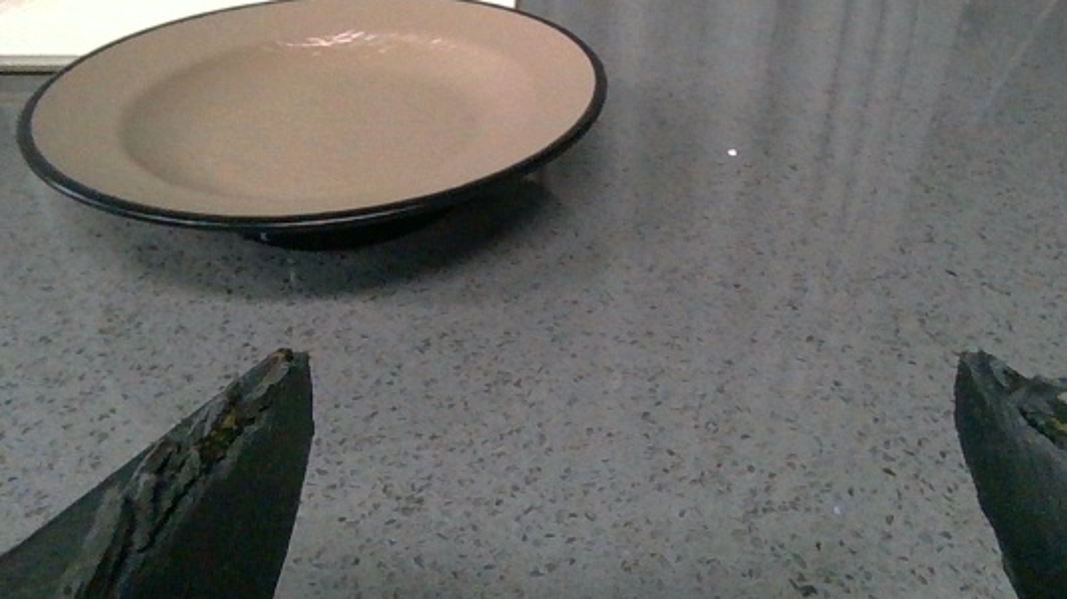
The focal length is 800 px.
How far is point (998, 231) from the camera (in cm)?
31.9
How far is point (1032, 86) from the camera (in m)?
0.451
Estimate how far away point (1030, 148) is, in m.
0.384
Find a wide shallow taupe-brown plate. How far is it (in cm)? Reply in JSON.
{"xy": [333, 112], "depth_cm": 36.2}
